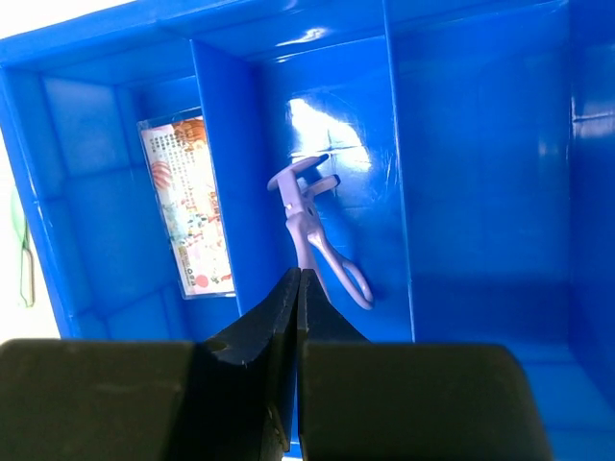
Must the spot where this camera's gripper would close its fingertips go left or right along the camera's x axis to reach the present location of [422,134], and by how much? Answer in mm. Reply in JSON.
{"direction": "right", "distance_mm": 62}

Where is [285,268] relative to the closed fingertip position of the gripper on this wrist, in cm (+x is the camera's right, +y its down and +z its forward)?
(-1.3, 0.6, 8.3)

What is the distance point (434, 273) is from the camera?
21.4cm

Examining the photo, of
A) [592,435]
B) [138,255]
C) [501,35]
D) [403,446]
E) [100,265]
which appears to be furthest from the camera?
[138,255]

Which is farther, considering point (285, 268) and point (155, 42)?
point (285, 268)

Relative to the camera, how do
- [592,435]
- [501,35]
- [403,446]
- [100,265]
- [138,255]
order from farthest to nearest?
[138,255]
[100,265]
[501,35]
[592,435]
[403,446]

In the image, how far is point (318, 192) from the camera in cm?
21.1

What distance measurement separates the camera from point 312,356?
3.3 cm

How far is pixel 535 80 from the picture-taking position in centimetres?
18.0

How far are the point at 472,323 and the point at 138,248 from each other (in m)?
0.201

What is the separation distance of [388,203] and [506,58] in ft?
0.299

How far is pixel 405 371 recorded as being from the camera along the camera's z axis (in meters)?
0.032

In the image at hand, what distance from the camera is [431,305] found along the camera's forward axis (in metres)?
0.218

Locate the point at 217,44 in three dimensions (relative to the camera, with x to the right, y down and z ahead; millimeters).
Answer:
(-45, -84, 171)

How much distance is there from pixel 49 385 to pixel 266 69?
0.204m

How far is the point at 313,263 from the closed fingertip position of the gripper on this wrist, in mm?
39

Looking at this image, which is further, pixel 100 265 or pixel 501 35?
pixel 100 265

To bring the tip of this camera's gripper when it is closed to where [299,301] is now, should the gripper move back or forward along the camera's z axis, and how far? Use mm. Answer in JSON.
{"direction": "back", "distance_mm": 43}

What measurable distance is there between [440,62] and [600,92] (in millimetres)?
70

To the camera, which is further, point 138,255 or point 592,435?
point 138,255

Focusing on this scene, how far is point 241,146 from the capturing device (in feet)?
0.637

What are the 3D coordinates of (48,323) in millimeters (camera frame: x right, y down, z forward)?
(-222, 79, 309)

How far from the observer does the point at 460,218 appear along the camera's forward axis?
0.668ft

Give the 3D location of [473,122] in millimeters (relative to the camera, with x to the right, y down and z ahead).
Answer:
(80, -54, 191)

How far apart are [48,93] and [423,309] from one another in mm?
226

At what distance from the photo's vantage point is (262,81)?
21.0cm

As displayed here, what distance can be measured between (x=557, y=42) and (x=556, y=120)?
3.5 cm
